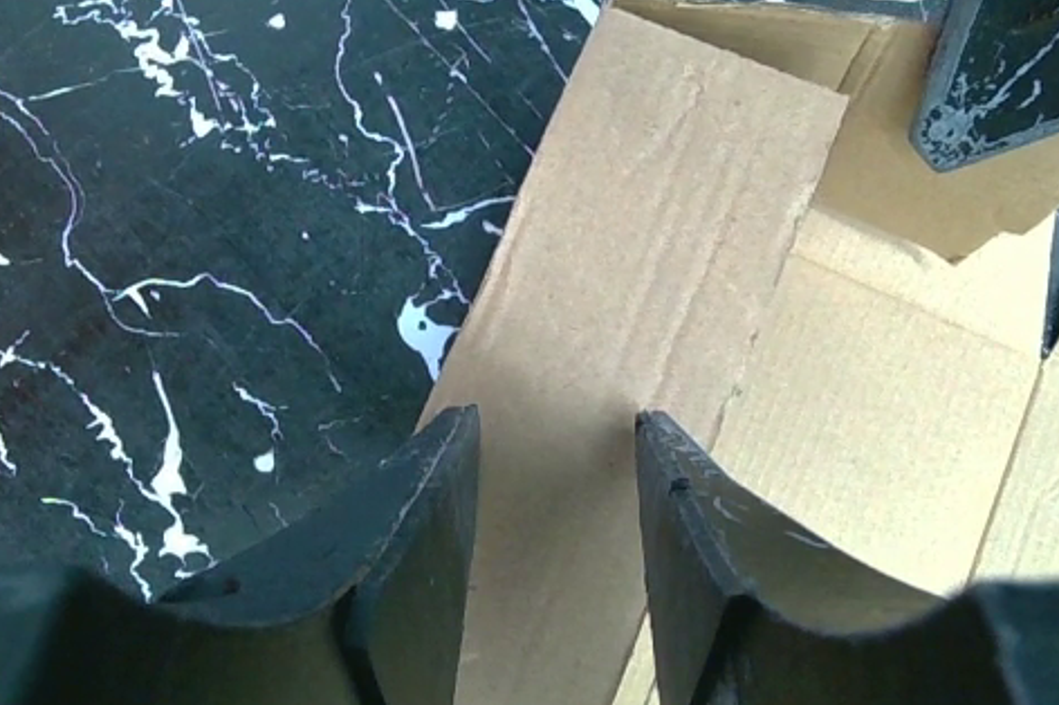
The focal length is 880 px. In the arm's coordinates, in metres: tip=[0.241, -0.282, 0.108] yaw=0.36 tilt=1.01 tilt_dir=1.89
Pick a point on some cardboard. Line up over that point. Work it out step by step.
Cardboard: at (855, 373)
Spot straight below the gripper: (552, 429)
Error right in the image ≈ 0.091 m
Error up in the image ≈ 0.018 m
Image right, in the arm's axes = (cos(yaw), sin(yaw)) = (cos(0.36), sin(0.36)) = (0.936, 0.352)
Image up, in the arm's axes = (-sin(yaw), cos(yaw)) = (-0.352, 0.936)
Move = error right * image right + error up * image up = 0.091 * (0.936, 0.352) + 0.018 * (-0.352, 0.936) = (0.079, 0.049) m
Target = tip + move = (0.241, -0.282) + (0.079, 0.049) = (0.320, -0.233) m
Distance to move = sqrt(0.079^2 + 0.049^2) = 0.093 m
Lined up before the move (within 0.02 m)? 0.093 >= 0.02, so no
